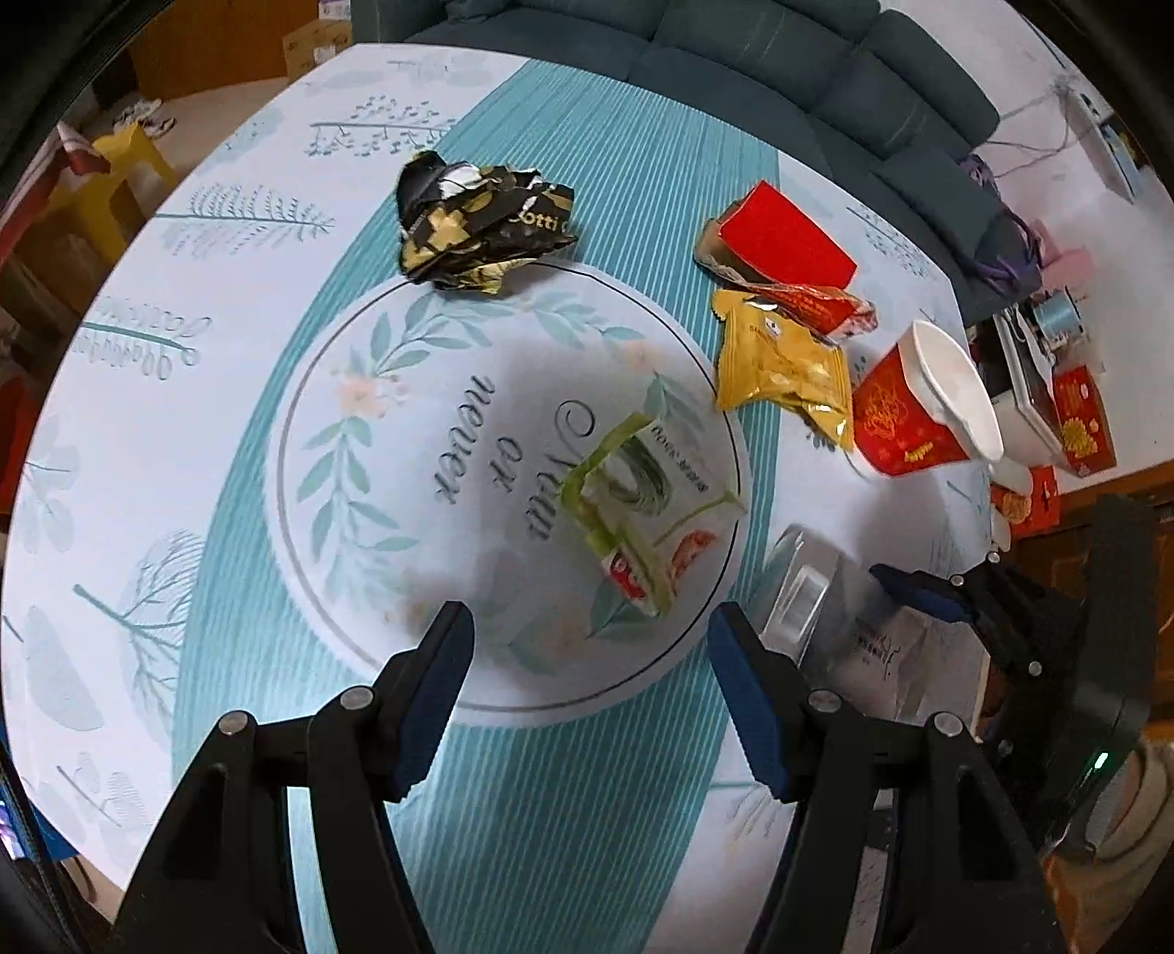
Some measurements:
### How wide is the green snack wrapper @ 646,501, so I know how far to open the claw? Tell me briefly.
Around 0.058m across.

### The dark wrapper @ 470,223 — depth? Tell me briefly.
It's about 0.132m away.

